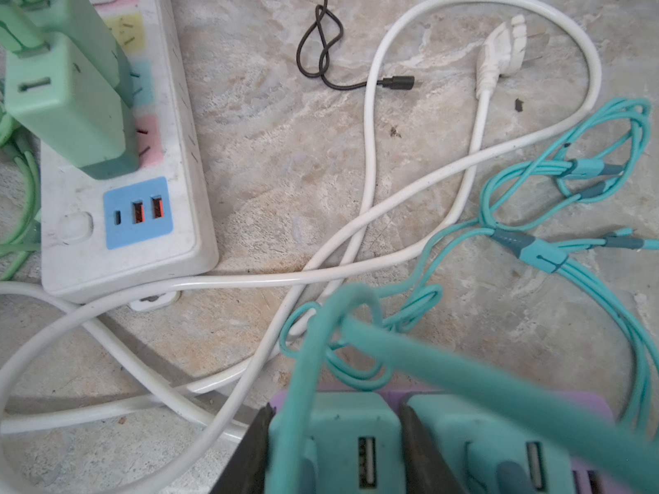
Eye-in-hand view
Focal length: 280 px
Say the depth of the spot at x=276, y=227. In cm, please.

The spot at x=276, y=227 sits 18.4 centimetres from the camera.

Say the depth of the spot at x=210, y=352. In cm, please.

The spot at x=210, y=352 sits 15.8 centimetres from the camera.

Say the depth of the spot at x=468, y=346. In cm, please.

The spot at x=468, y=346 sits 15.8 centimetres from the camera.

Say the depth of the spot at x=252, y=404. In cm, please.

The spot at x=252, y=404 sits 14.9 centimetres from the camera.

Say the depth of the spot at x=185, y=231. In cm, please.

The spot at x=185, y=231 sits 15.0 centimetres from the camera.

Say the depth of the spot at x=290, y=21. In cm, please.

The spot at x=290, y=21 sits 24.7 centimetres from the camera.

